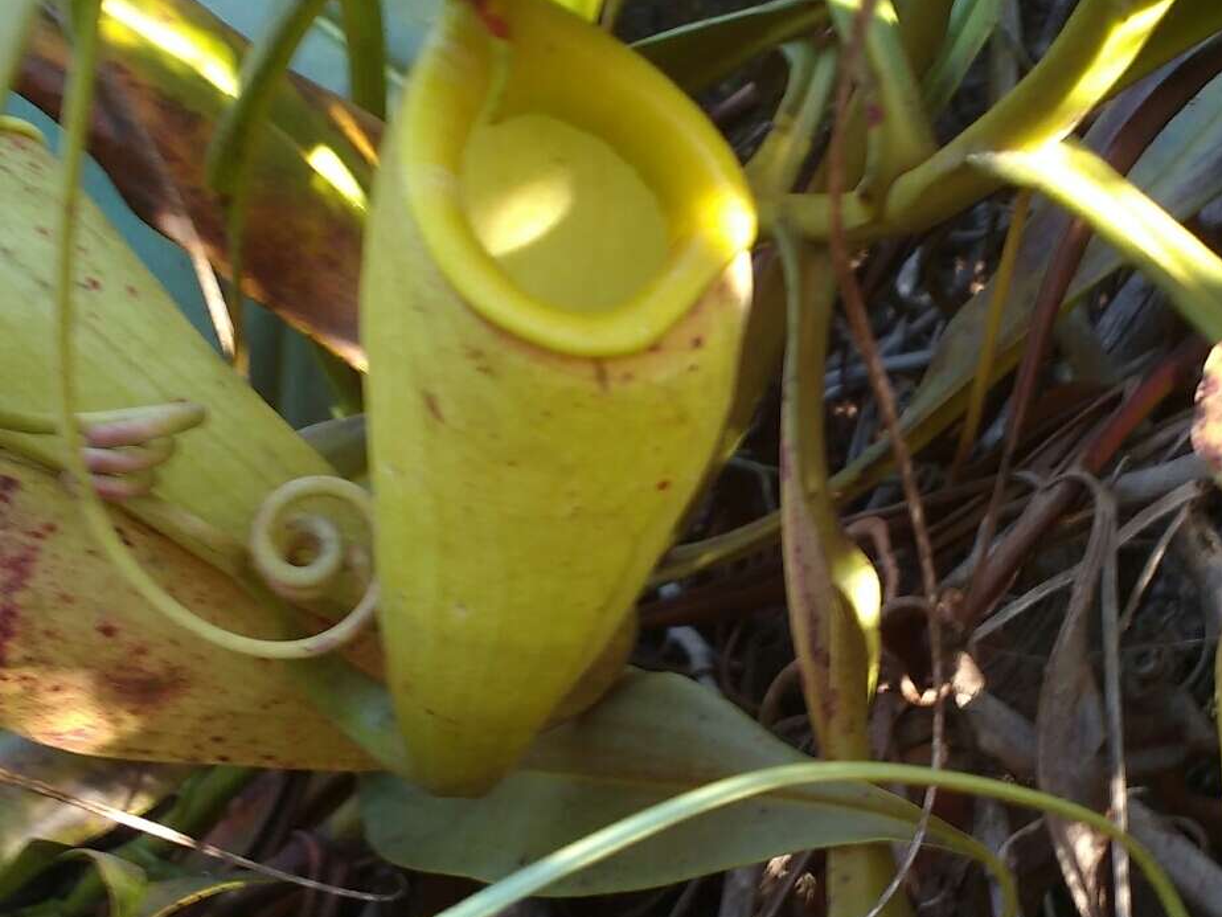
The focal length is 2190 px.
Input: Along its longest axis, how long is the curled tendril spiral seen at [315, 551]?
[A] 1 in [B] 2 in
Output: A
Input: check: width of the pitcher mouth rim < 1 in?
[A] No [B] Yes
Output: A
Input: Please check if the curled tendril spiral seen at [315, 551]'s width goes beyond 0.3 in.
[A] Yes [B] No
Output: A
